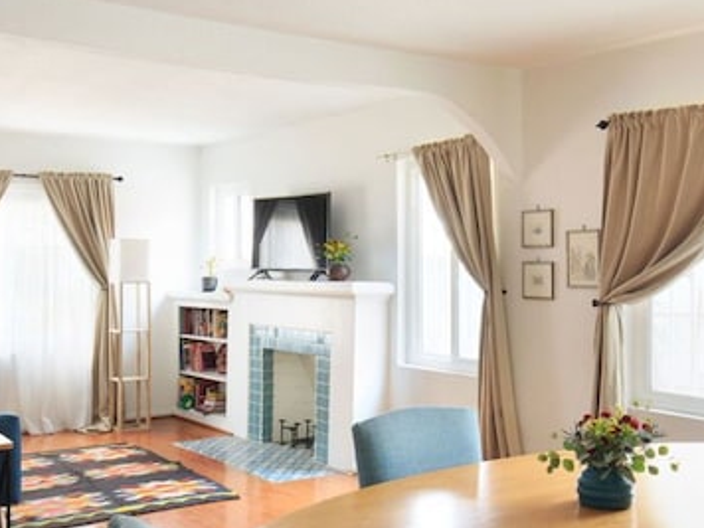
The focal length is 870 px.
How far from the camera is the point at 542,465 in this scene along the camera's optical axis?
2782mm

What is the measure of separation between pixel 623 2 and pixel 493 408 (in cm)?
226

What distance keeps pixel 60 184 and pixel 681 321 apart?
5294mm

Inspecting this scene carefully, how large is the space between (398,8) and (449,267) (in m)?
2.30

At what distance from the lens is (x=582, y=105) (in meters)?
4.41

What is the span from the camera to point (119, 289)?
760cm

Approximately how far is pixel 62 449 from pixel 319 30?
4.18 metres

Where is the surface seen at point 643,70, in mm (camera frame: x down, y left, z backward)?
(-925, -1394, -4117)

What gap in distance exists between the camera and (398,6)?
356 centimetres

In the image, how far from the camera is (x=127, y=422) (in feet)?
25.2

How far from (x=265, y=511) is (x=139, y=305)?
3.38 metres

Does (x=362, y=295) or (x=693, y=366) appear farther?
(x=362, y=295)

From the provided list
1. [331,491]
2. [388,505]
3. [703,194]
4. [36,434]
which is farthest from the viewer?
[36,434]

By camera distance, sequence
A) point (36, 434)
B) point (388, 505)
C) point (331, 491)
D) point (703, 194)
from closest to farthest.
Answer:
1. point (388, 505)
2. point (703, 194)
3. point (331, 491)
4. point (36, 434)

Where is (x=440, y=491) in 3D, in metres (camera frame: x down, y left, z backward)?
(0.64, -0.25, -2.44)

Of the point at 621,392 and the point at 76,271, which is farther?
the point at 76,271

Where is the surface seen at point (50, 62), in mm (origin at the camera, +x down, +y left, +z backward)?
(-1090, 1629, -4746)

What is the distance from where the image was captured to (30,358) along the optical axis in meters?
7.34

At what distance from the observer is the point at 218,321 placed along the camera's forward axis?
7446 mm

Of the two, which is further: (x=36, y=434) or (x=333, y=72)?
(x=36, y=434)

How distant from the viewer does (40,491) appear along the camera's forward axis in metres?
5.39

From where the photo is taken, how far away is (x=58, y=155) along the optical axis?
24.5 feet

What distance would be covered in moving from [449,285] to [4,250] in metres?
3.88
